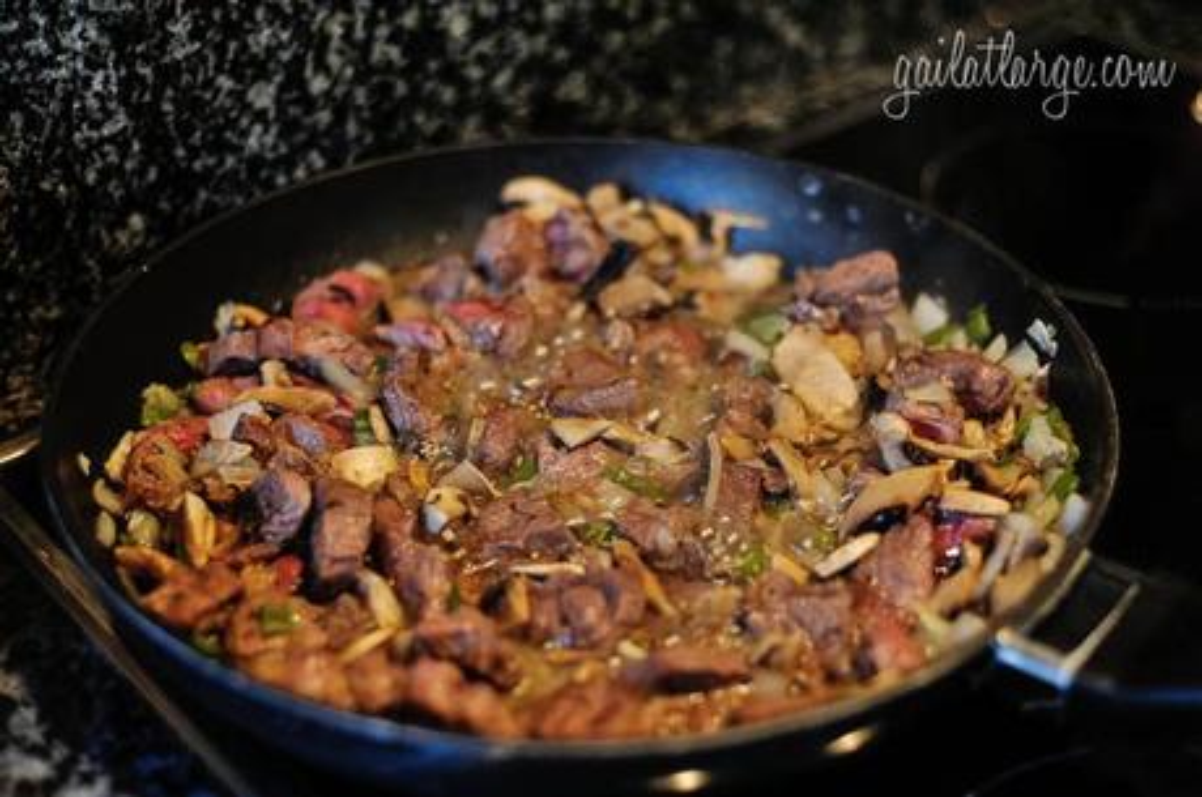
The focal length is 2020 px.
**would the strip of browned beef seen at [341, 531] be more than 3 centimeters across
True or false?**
false

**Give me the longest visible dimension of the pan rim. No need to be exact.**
About 25 centimeters, I think.

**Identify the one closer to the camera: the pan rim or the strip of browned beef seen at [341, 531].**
The pan rim is closer.

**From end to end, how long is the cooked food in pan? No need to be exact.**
Best guess, 28 centimeters.

